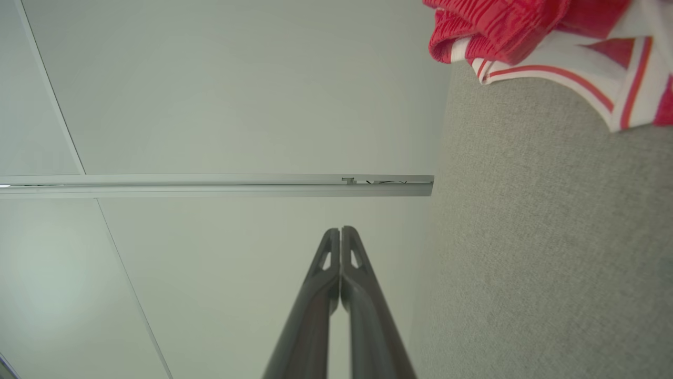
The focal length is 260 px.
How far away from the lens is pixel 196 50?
62.6cm

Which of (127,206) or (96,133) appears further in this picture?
(127,206)

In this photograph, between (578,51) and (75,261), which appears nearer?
(578,51)

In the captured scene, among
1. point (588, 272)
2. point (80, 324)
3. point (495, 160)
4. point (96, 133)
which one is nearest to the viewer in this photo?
point (588, 272)

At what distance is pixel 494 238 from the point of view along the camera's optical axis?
0.731ft

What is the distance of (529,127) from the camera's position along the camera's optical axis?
0.604ft

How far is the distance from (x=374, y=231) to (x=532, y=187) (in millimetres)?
645

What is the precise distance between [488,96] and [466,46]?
0.281ft

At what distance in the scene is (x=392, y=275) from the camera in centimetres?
88.3

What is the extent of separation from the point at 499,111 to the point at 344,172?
0.532 meters

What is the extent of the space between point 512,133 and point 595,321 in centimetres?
14.0

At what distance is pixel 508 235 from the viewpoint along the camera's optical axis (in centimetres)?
20.5

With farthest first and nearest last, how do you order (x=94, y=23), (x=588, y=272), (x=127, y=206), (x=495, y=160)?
(x=127, y=206)
(x=94, y=23)
(x=495, y=160)
(x=588, y=272)

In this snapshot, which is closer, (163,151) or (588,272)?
(588,272)

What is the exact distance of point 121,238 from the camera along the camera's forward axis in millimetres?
860

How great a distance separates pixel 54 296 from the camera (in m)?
0.854

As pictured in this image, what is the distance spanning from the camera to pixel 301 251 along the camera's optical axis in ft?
2.819

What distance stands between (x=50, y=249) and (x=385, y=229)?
114.1 centimetres

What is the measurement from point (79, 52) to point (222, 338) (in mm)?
1026

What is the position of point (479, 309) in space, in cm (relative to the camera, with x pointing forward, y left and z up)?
(24.2, -14.0, -9.7)

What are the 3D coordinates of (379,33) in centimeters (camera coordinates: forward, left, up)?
(59.8, -11.1, 40.5)

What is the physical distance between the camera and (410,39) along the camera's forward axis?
0.600 m

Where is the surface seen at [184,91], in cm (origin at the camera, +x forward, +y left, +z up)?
(66.6, 38.2, 29.9)
